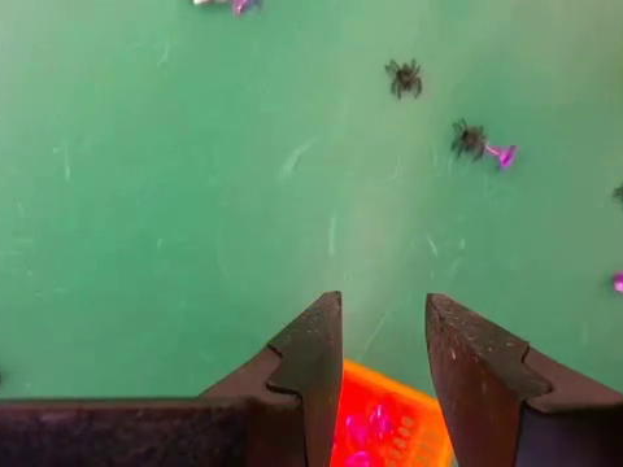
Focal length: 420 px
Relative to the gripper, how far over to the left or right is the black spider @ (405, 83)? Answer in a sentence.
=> To be in line with the black spider @ (405, 83), the fingertips should slide 0.033 m right.
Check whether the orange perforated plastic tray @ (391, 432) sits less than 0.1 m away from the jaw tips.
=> No.
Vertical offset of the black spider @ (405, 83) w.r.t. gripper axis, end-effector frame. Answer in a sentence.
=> The TCP, moving up or down in the tool frame to center on the black spider @ (405, 83), needs to go 0.056 m up.
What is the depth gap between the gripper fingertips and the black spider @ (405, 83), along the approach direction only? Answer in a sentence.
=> The along-axis distance from the fingertips to the black spider @ (405, 83) works out to 0.243 m.
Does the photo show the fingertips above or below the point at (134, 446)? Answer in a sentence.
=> In the photo, the fingertips are above the point at (134, 446).
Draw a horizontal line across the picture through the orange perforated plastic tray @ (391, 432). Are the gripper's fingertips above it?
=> Yes.
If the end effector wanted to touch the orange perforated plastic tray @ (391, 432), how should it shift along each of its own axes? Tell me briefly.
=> Shift 0.018 m right, 0.156 m down and 0.115 m forward.
